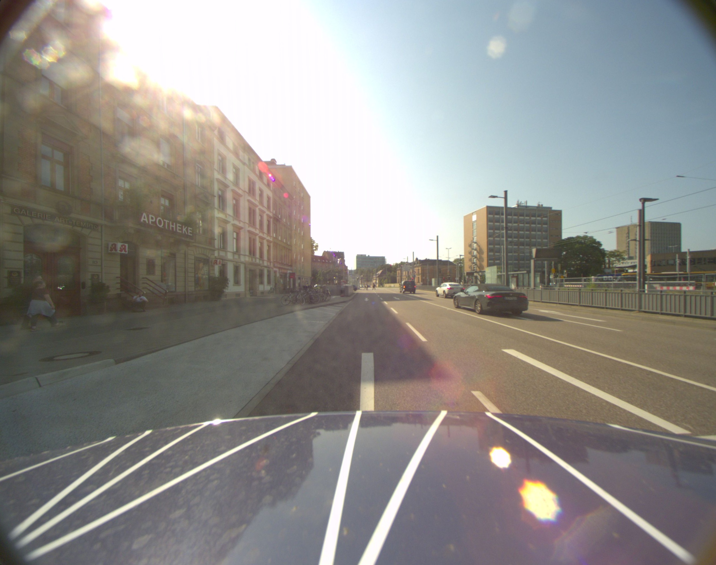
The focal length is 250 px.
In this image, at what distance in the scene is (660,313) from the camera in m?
9.51

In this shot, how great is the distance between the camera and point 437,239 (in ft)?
132

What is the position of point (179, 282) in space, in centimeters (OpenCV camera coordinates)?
(-1272, -19, 1776)

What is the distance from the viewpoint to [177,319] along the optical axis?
37.0 ft

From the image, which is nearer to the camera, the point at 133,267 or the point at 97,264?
the point at 97,264

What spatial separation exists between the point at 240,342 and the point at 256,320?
344cm

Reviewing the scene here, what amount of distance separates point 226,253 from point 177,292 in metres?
7.19

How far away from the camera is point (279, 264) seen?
38352 mm

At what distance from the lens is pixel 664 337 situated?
24.0 ft

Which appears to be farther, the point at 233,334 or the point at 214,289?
the point at 214,289

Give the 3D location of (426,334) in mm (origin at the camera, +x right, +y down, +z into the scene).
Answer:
(2101, 1545, 7897)

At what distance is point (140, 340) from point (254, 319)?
3.98 m

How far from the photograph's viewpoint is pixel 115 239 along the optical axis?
12971 millimetres

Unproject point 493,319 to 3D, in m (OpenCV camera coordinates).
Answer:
(5.73, 1.44, 10.76)

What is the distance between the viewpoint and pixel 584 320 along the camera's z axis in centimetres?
1029

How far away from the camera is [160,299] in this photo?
48.5 ft

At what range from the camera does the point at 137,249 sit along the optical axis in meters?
14.6

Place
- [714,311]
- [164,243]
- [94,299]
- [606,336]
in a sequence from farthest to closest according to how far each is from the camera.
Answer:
[164,243]
[94,299]
[714,311]
[606,336]

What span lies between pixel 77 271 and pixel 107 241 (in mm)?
1919

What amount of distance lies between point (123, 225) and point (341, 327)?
1264 centimetres

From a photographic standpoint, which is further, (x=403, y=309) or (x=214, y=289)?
(x=214, y=289)

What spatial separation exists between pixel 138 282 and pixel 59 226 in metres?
4.56

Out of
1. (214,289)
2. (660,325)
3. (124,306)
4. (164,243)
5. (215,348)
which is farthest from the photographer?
(214,289)
